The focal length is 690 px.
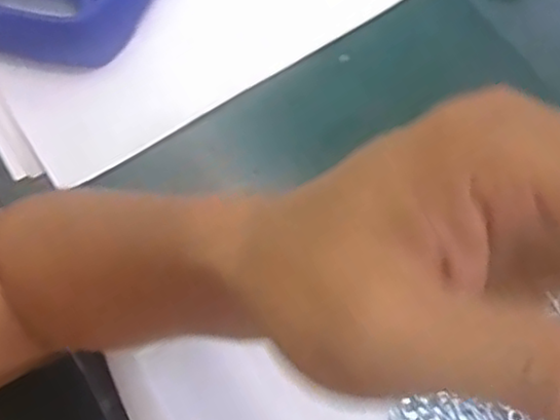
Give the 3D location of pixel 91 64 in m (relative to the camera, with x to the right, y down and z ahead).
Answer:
(-0.151, -0.118, 0.549)

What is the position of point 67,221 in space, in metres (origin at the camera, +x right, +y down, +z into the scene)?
(-0.108, 0.004, 0.354)

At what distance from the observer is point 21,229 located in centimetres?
37.0

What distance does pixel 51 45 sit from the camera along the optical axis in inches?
21.26

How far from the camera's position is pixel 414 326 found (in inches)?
5.86

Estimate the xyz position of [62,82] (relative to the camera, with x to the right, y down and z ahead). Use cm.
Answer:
(-20.2, -11.9, 63.5)

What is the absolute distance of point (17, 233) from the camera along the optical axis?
1.213 ft

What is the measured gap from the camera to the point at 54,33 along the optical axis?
0.53 m

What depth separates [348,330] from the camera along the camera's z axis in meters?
0.16

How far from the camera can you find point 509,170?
146mm

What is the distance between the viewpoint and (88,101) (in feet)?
2.12

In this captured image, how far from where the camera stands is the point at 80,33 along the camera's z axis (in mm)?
534
